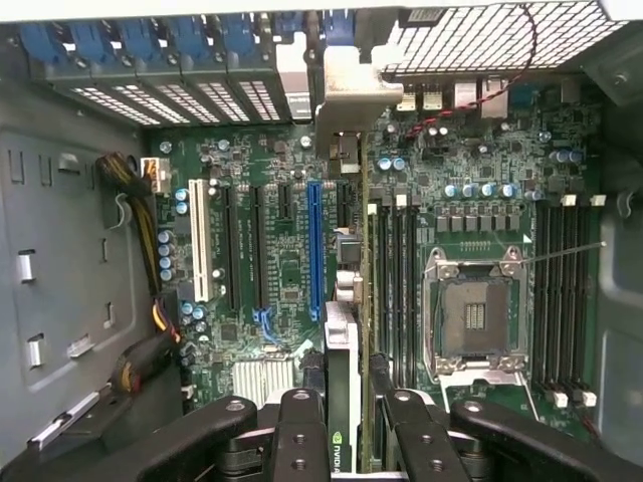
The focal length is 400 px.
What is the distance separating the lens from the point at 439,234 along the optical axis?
0.285 metres

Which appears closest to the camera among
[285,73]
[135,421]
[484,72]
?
[285,73]

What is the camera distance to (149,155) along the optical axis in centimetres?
28.3

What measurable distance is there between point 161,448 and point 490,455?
7.5 cm

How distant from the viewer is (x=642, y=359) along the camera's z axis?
25.3 centimetres

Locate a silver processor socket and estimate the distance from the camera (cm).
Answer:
[475,316], 29.0 cm

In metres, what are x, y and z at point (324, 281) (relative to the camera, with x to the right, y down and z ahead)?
(0.003, 0.026, 0.287)

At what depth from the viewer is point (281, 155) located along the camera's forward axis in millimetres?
281

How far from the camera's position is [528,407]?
0.293 meters

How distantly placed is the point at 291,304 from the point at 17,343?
0.165 m

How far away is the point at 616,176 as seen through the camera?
0.268m

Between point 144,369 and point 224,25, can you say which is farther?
point 144,369

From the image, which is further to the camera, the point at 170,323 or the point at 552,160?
the point at 552,160

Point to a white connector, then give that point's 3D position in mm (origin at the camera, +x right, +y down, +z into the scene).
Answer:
(198, 241), at (-85, -3, 276)

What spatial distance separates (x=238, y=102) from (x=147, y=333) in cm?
17.2

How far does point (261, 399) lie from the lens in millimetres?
292

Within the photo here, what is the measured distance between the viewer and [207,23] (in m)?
0.164

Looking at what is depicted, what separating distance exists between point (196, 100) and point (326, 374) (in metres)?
0.162

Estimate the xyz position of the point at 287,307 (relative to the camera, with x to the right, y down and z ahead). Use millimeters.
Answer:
(-24, 45, 291)

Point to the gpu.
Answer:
(343, 372)
